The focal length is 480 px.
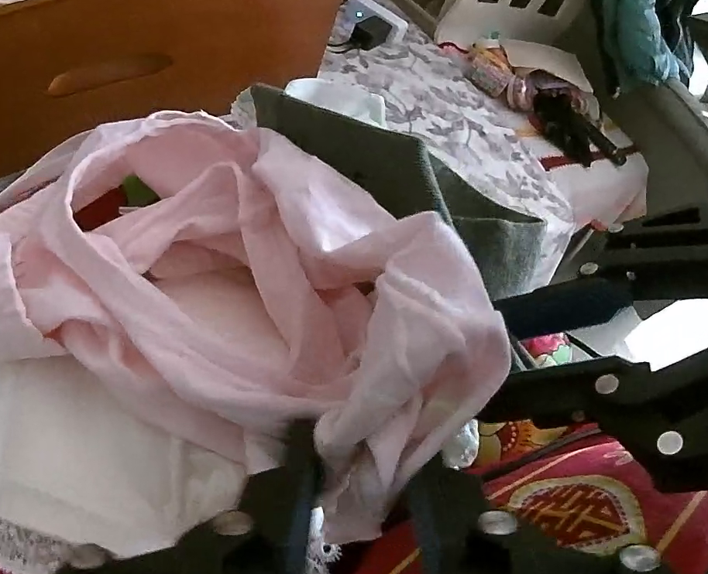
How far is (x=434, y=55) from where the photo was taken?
2.611 ft

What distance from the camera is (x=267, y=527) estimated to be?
3.02 inches

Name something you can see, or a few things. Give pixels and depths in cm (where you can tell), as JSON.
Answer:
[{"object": "pink garment", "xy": [237, 277], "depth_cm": 14.3}, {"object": "drawer", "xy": [105, 68], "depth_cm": 29.4}, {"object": "white cloth", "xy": [51, 447]}]

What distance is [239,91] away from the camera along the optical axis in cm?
39.0

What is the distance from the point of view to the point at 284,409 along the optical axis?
11.5cm

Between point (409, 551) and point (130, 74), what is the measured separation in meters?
0.362

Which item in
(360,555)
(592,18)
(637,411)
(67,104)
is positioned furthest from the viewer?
(592,18)

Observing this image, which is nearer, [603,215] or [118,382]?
[118,382]

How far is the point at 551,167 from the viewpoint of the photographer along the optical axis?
733mm

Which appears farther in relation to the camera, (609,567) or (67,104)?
(67,104)

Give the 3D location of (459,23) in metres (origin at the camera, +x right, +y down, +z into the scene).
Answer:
(0.202, -0.514, 0.804)

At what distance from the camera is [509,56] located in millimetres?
828

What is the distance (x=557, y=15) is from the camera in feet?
2.938

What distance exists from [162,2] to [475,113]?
0.571 m

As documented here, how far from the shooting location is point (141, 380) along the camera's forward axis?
117 mm

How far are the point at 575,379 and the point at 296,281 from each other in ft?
0.282

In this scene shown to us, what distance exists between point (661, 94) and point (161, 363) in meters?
1.067

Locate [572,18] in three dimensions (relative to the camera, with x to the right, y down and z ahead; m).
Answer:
(0.510, -0.643, 0.910)
